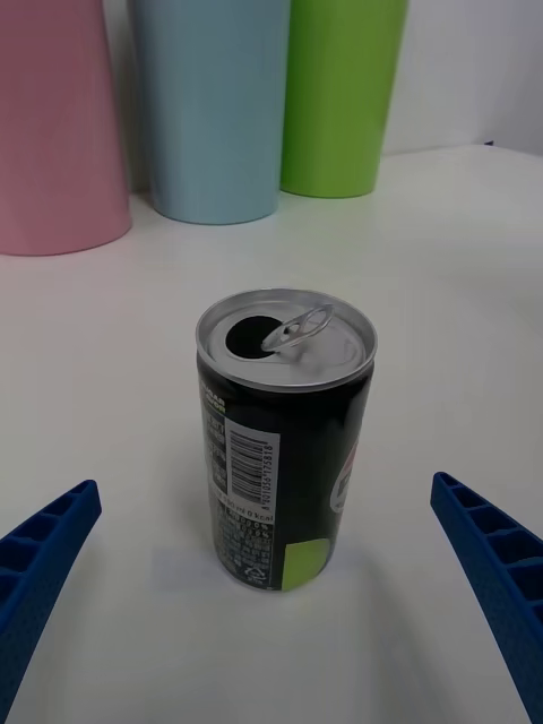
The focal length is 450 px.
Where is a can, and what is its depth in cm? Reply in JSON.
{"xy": [283, 398], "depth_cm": 11.2}
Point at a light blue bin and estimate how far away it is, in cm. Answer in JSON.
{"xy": [214, 94], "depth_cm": 40.6}
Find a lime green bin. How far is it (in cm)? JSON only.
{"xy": [342, 71], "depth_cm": 48.3}
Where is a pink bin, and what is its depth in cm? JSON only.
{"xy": [61, 162], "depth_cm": 37.3}
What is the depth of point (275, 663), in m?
0.152
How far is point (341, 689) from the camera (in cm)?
14.6
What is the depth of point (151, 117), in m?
0.439
